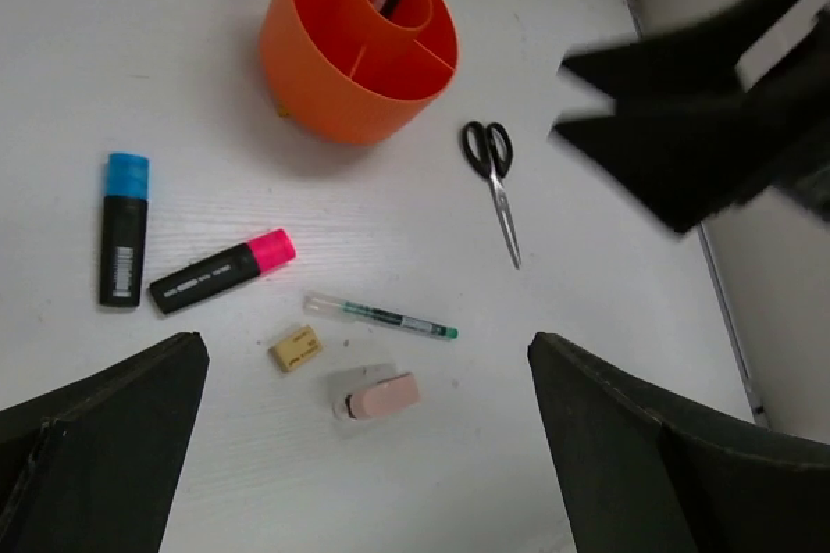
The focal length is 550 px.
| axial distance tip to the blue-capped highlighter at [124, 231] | 0.166 m |
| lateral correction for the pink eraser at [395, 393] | right |
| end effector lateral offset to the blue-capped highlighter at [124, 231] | left: 0.165 m |
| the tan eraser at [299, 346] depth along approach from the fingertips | 0.132 m |
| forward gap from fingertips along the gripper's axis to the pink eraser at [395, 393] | 0.108 m |
